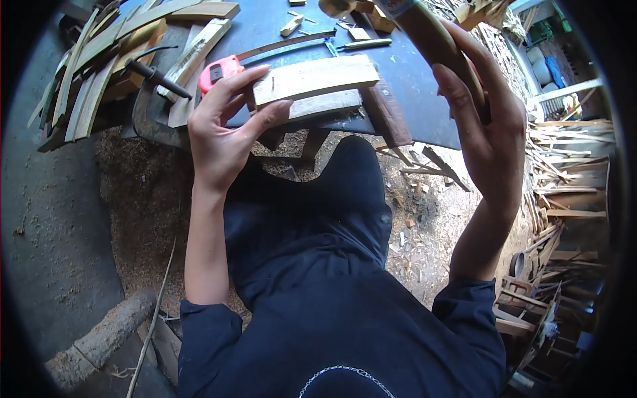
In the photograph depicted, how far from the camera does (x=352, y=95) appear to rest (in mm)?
263

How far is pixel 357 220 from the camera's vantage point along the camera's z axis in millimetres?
467

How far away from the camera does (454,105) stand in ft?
0.38

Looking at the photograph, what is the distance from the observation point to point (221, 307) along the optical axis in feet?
0.89

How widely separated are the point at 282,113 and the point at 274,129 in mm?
379

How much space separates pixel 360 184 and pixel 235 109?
0.36 meters

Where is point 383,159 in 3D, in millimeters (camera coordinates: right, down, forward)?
(384, -223, 1065)

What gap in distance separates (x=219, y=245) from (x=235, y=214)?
0.16m

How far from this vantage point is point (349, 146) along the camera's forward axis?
1.887 ft

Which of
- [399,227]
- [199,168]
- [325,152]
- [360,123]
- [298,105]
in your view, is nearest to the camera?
[199,168]

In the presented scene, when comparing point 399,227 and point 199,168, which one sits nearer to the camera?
point 199,168

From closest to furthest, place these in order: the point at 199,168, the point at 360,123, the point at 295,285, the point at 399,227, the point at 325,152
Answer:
the point at 199,168 → the point at 360,123 → the point at 295,285 → the point at 325,152 → the point at 399,227

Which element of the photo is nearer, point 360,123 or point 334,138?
point 360,123

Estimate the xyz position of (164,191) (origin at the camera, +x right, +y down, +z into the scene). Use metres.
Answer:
(-0.745, -0.042, 0.823)

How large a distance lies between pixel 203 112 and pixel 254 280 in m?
0.34

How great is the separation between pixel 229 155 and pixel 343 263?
0.32 m

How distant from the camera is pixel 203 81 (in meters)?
0.22

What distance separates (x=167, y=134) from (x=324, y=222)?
354 mm

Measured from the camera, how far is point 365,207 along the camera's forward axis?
0.48m

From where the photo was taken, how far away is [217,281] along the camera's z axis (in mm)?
273

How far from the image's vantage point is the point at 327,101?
0.26m

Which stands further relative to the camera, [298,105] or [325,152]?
[325,152]

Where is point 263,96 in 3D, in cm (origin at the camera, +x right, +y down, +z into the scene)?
(-5.1, -10.5, 18.3)
